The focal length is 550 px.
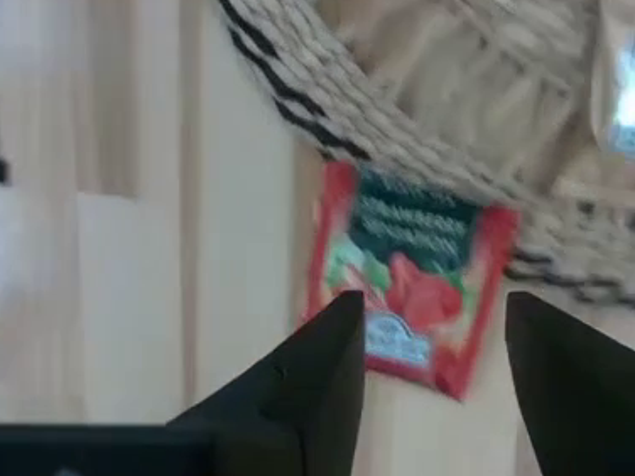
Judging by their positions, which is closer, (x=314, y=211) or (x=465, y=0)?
(x=465, y=0)

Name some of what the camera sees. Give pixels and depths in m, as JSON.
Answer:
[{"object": "red sachet", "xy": [407, 270], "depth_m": 0.186}]

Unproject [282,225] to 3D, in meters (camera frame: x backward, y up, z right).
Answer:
(-0.200, 0.005, -0.012)

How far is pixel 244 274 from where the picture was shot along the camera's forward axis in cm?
21.1

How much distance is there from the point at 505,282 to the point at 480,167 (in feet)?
0.132

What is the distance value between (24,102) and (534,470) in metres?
0.236

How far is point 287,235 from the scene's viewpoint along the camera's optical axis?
0.659 feet

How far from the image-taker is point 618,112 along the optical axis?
0.490 ft

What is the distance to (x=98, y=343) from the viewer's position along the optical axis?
0.782ft

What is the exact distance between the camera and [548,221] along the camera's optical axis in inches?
6.45

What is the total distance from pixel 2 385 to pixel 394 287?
0.184 m

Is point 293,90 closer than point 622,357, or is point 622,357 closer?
point 622,357

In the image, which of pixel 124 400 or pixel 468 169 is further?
pixel 124 400

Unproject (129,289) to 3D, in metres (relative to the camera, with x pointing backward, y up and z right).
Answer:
(-0.227, -0.020, -0.073)

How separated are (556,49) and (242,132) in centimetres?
10.7

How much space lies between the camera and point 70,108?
0.214 metres

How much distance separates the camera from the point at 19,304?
24.5 cm

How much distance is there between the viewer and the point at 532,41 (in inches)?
6.13
